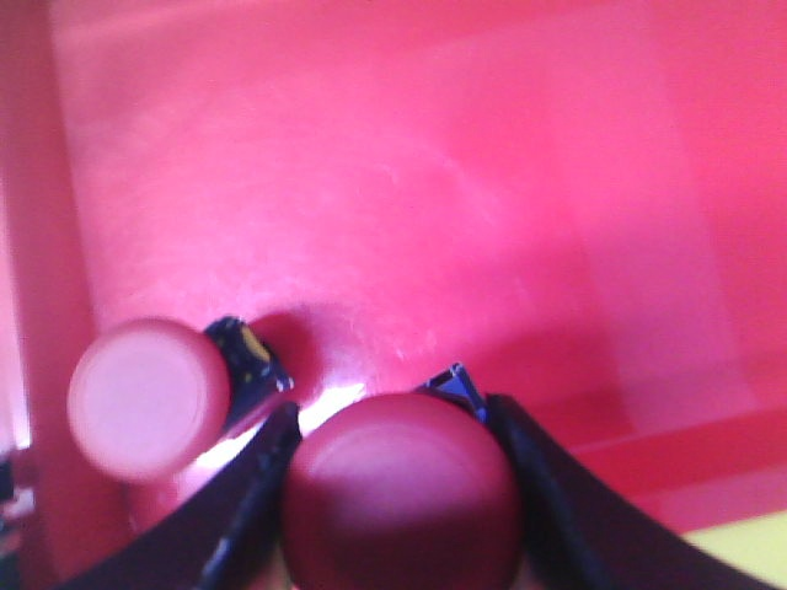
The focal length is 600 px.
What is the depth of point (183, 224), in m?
0.232
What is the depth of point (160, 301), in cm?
22.9
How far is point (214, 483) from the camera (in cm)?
8.4
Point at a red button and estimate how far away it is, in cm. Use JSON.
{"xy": [402, 498], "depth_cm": 8.6}
